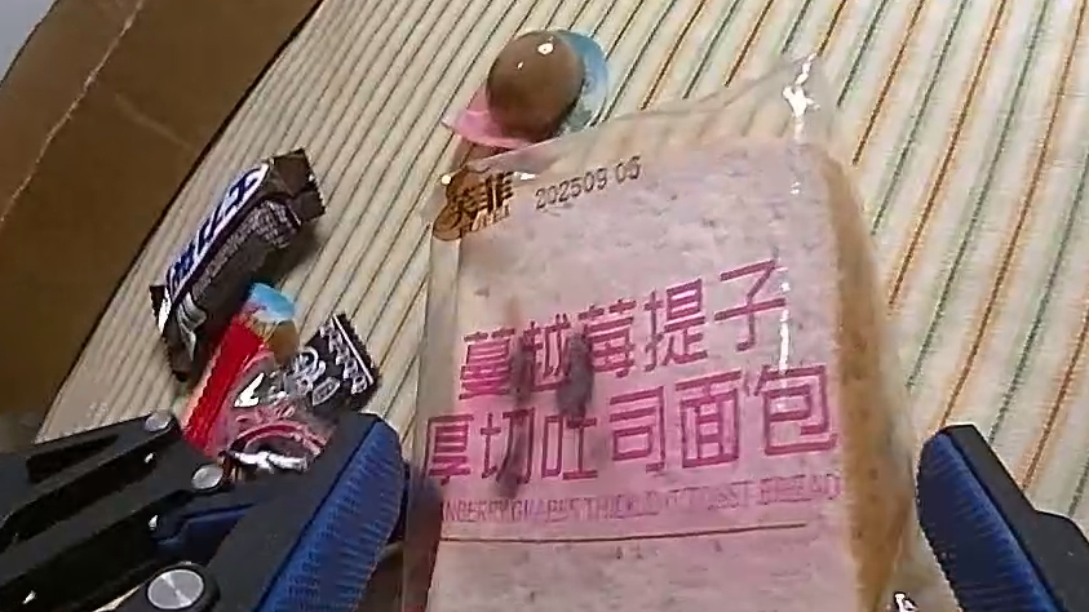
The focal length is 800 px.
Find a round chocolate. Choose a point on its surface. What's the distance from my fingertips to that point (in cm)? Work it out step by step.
Where the fingertips would meet: at (657, 440), depth ≈ 12.9 cm
Round chocolate: at (534, 78), depth ≈ 19.8 cm
Forward = object depth - fingertip depth = 19.8 - 12.9 = 6.9 cm
Right of the fingertips ≈ -3.1 cm
Down from the fingertips ≈ -7.3 cm
Distance = sqrt(forward^2 + right^2 + down^2) = sqrt(6.9^2 + (-3.1)^2 + (-7.3)^2) = 10.5 cm
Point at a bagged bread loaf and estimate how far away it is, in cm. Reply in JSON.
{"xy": [671, 537], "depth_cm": 10.7}
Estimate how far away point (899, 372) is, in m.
0.132
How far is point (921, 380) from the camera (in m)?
0.137
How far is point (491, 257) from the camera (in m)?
0.146
